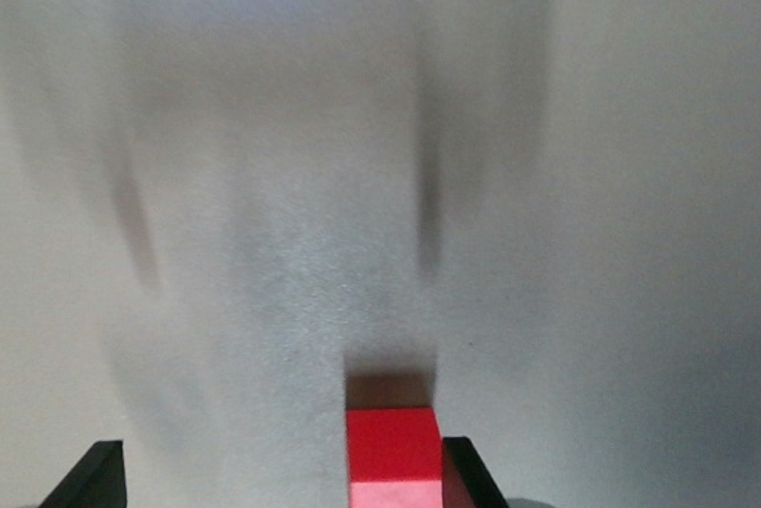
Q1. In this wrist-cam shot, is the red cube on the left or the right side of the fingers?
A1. Right

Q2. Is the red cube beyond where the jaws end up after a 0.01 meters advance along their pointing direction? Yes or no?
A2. Yes

